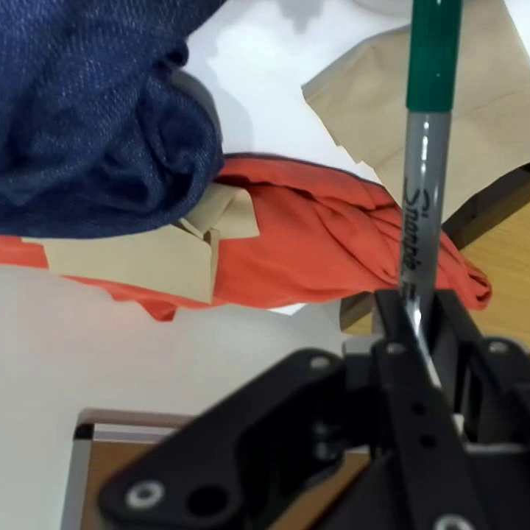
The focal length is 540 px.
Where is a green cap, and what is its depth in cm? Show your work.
Pixel: (427, 56)
Endpoints: (410, 54), (457, 57)
Size in pixels = sqrt((457 - 410)^2 + (57 - 54)^2) = 47 px
True size: about 1.2 cm
Distance from the camera = focal length * true size / size in pixels = 540 * 1.2 / 47 = 13.8 cm
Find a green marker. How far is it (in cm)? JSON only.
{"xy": [430, 104], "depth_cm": 14.2}
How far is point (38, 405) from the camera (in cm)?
62.5
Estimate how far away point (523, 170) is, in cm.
63.2
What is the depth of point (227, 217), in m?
0.50
